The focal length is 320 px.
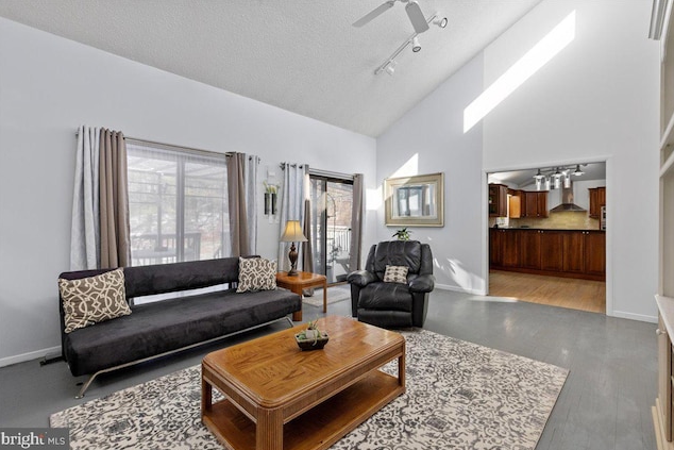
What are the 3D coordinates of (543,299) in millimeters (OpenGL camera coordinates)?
(3295, -1186, -5089)

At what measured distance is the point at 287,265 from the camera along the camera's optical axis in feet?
16.8

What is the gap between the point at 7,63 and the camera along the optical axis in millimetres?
2857

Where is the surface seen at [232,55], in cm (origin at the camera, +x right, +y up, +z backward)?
(-130, 209, -394)

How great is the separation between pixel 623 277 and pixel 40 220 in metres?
6.72

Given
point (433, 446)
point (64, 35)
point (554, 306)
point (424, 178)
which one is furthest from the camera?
point (424, 178)

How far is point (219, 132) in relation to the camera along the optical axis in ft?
14.2

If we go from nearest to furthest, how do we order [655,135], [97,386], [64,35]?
[97,386], [64,35], [655,135]

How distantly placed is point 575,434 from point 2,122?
197 inches

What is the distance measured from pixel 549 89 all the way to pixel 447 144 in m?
1.66

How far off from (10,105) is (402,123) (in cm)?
569

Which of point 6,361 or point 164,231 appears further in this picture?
point 164,231

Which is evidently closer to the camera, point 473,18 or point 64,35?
point 64,35

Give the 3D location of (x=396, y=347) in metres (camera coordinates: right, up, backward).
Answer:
(0.42, -0.87, -2.28)

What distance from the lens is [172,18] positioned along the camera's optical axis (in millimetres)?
3281

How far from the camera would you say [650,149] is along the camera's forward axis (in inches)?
156

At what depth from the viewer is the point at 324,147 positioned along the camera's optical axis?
5835 mm

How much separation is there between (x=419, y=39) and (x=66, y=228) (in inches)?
198

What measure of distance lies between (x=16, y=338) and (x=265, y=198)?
3.05 meters

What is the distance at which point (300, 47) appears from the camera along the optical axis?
4155mm

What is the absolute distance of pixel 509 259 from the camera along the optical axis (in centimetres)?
769

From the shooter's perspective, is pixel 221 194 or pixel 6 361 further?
pixel 221 194

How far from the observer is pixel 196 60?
382cm
